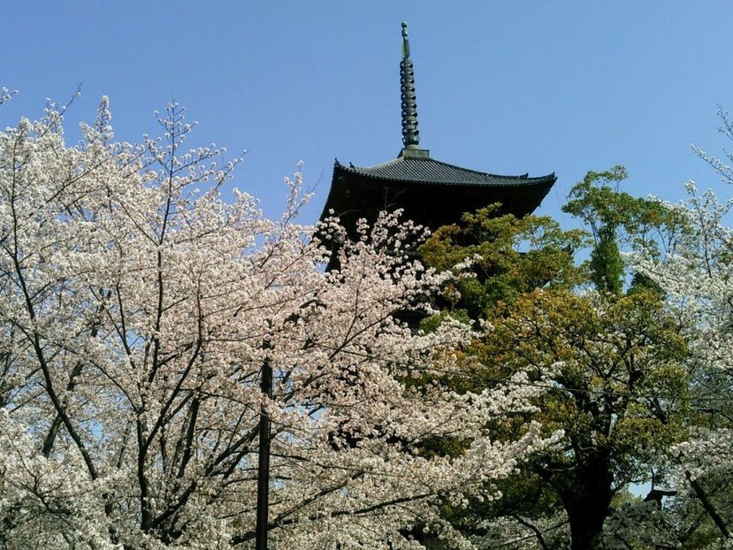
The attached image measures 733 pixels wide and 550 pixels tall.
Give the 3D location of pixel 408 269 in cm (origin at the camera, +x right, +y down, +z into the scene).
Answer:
(53, -7, 1003)

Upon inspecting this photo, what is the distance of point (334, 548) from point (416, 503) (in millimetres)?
1050

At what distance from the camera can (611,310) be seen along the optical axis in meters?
11.8

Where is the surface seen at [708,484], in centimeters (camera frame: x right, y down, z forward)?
(528, 323, 1230)

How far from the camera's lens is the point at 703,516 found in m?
13.0

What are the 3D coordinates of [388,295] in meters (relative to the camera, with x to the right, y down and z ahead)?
(0.25, 0.23, 8.82)

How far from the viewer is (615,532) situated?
1239 centimetres

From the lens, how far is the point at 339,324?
336 inches

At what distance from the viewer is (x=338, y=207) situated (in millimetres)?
24750

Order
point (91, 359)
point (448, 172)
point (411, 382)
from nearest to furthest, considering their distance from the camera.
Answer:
1. point (91, 359)
2. point (411, 382)
3. point (448, 172)

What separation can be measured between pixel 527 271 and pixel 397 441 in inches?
314

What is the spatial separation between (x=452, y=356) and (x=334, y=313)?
9.86 ft

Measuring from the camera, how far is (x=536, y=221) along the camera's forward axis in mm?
17342

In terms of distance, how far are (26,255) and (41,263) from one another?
31cm

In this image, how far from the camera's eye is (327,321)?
8.55m

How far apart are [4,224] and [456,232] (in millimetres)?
13157

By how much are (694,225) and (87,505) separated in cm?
909

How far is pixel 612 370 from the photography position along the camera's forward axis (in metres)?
11.5

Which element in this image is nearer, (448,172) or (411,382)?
(411,382)

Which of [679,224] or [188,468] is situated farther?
[679,224]

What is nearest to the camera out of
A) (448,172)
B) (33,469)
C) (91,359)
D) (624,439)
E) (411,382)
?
(33,469)

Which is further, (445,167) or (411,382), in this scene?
(445,167)

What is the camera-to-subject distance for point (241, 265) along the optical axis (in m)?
8.00
